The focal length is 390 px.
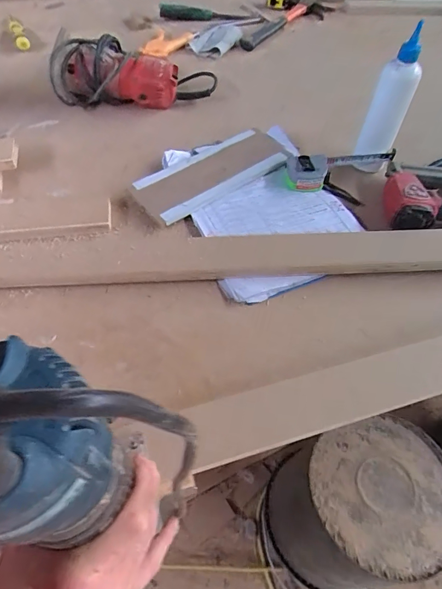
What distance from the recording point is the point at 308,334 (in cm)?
44.2

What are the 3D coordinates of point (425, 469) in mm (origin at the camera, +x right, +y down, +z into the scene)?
(369, 315, 697)

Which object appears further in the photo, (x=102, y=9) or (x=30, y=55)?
(x=102, y=9)

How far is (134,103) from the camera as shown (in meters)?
0.699

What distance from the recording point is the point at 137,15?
2.999 ft

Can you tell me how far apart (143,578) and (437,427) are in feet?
3.453

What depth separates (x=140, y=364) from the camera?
428mm

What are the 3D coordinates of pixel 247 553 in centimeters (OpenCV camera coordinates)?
(6.5, 63.1, 94.3)

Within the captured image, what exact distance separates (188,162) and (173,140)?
12.7 cm

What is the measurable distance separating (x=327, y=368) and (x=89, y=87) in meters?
0.628

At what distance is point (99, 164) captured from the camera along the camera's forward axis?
616 mm

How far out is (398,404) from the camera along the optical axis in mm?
389

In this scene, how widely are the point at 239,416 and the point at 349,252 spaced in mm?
243

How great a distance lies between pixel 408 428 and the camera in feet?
2.386

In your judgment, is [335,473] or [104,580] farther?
[335,473]

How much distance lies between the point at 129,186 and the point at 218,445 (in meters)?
0.387

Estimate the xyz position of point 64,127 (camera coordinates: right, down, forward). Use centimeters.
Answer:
(-27.5, -29.6, 68.2)

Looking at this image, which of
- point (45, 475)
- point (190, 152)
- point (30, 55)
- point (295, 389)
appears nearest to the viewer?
point (45, 475)

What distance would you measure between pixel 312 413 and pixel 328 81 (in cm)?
84.3

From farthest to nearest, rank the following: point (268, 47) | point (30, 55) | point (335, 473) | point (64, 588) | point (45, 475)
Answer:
point (268, 47) → point (30, 55) → point (335, 473) → point (64, 588) → point (45, 475)

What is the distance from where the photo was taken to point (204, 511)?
98.2 centimetres

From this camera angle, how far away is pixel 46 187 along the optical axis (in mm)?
580

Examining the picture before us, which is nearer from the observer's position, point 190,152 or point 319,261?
point 319,261
